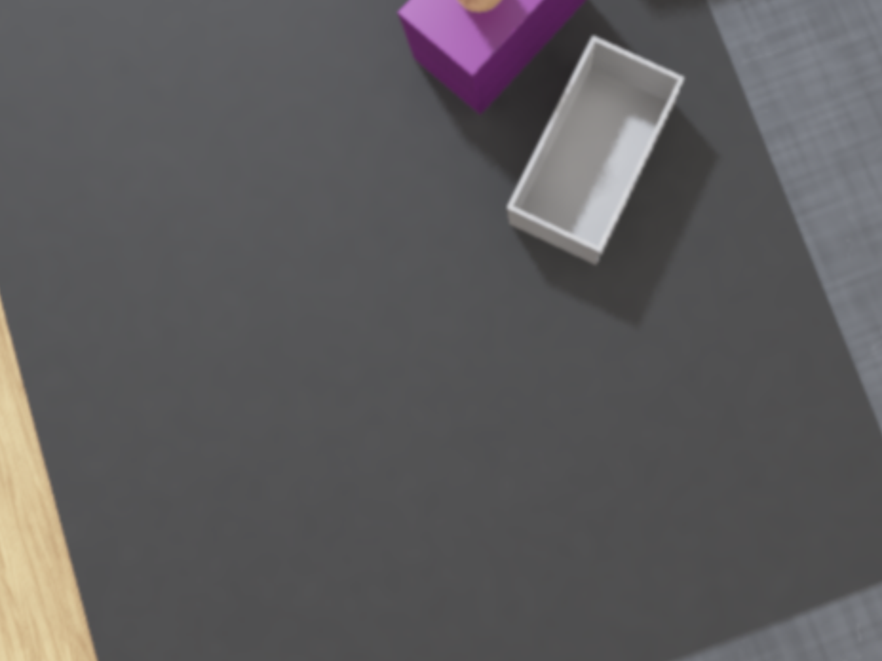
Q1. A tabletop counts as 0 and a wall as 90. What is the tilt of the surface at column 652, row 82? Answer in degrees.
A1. 90

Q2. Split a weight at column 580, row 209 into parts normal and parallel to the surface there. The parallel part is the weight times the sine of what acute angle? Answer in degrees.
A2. 0

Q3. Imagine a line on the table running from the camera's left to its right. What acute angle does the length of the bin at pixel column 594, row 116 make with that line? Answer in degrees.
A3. 63

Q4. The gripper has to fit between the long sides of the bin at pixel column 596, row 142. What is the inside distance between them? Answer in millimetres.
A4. 47

